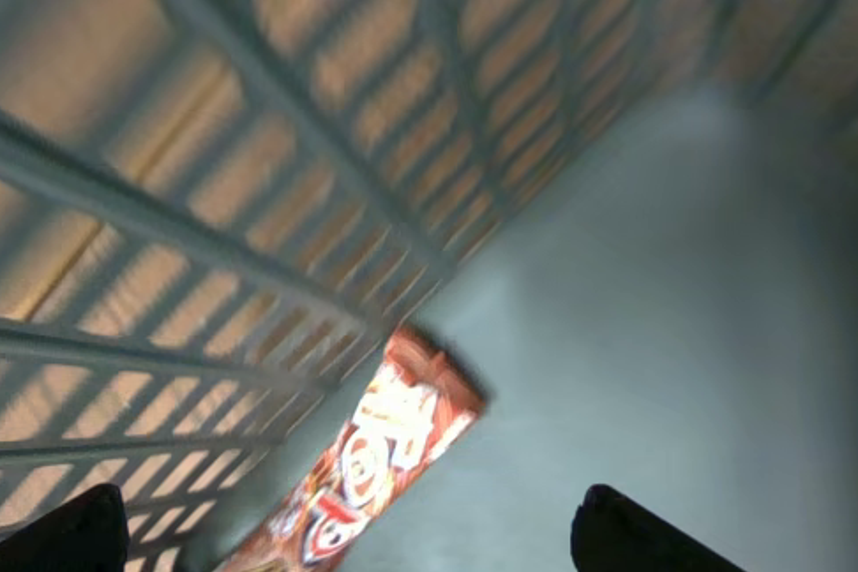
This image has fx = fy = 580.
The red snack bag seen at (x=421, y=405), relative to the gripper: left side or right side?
right
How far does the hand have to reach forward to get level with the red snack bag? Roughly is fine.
about 16 centimeters
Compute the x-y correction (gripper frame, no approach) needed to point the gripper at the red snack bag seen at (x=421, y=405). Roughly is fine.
right: 3 centimeters, down: 9 centimeters
